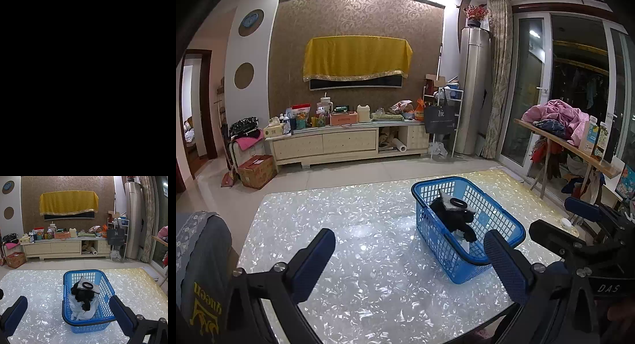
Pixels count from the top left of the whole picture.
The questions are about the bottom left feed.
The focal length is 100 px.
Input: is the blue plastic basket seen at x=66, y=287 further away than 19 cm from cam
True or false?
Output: true
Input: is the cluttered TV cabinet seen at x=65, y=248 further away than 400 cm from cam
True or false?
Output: false
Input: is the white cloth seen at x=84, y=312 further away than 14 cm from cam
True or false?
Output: true
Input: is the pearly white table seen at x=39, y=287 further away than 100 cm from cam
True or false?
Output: false
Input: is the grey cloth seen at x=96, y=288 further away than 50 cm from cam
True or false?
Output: false
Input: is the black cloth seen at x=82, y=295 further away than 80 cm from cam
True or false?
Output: false
